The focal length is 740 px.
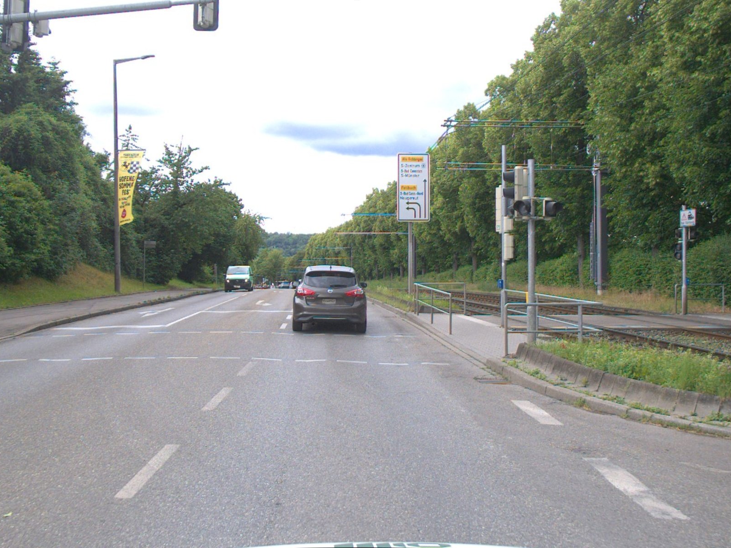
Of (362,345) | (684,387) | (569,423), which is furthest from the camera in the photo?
(362,345)

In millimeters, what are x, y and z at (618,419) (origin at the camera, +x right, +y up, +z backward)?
(2749, -1507, -8057)

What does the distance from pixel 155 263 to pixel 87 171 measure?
8.35 meters

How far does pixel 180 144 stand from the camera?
50.6 metres

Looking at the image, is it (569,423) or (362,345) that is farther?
(362,345)

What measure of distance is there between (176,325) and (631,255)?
2249 cm

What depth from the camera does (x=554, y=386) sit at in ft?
31.8

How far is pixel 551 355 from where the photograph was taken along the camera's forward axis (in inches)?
432

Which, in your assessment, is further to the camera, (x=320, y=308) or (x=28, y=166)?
(x=28, y=166)

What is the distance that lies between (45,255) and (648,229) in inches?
948

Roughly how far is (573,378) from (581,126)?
1147 inches

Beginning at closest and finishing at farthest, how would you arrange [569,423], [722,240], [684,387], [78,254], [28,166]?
1. [569,423]
2. [684,387]
3. [722,240]
4. [28,166]
5. [78,254]

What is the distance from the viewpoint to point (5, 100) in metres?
32.9

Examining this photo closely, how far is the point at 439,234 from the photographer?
69208 mm

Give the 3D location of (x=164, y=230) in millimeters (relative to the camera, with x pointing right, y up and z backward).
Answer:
(-14050, 2858, -51263)

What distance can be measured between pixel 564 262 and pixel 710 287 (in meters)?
16.4

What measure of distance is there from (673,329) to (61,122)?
1294 inches

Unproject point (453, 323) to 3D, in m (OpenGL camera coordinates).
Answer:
(2.33, -1.23, -19.45)

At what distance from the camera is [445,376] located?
36.1 ft

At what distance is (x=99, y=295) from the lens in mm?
31938

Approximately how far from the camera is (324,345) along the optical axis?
14536 mm

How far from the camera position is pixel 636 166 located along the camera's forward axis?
2834 centimetres

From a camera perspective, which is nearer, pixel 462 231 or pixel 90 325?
pixel 90 325
